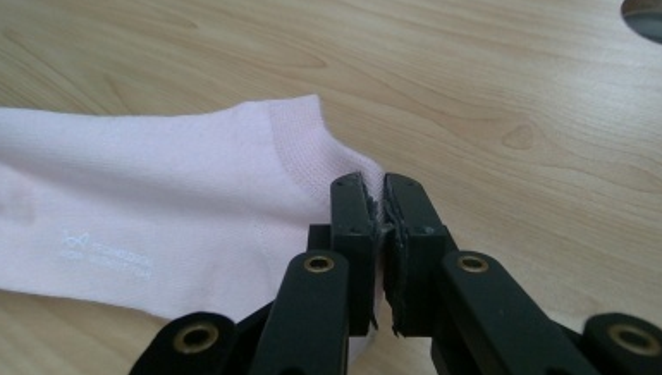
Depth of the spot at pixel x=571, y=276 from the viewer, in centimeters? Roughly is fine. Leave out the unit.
13
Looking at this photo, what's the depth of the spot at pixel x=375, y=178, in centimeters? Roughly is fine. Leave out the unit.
11
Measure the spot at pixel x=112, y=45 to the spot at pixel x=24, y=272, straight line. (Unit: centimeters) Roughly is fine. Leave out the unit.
17
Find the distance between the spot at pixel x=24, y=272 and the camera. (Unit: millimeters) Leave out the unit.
139
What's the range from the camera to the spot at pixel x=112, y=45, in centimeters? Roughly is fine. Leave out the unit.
25
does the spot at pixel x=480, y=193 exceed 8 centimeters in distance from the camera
Yep.
